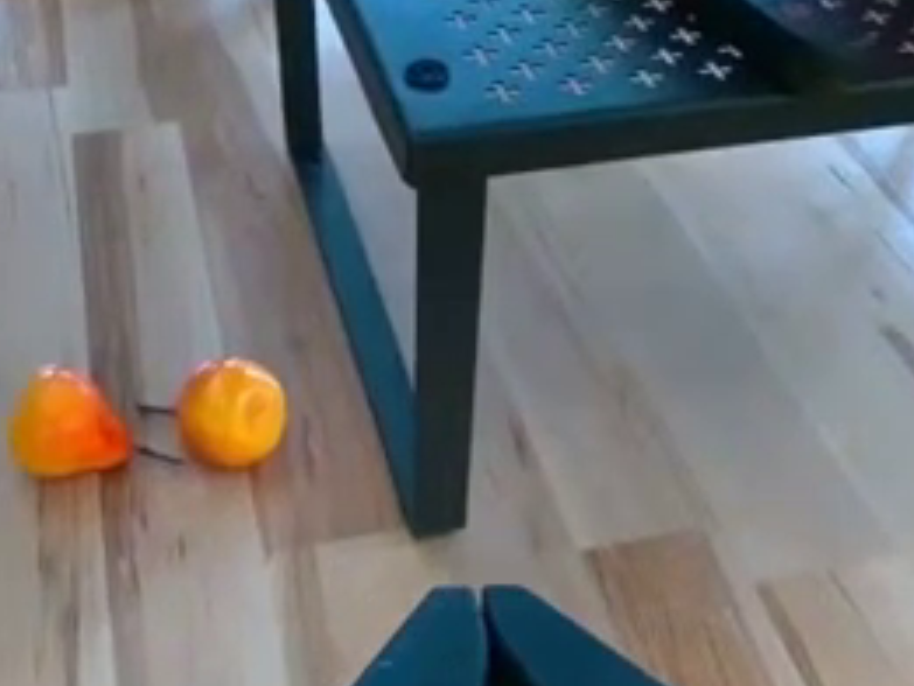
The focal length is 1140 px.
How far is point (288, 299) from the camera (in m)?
0.399
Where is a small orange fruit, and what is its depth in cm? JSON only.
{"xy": [236, 397], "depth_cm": 33.1}
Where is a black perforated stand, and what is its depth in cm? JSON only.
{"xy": [541, 64], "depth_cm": 24.6}
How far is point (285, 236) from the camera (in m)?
0.423
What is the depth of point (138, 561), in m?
0.320
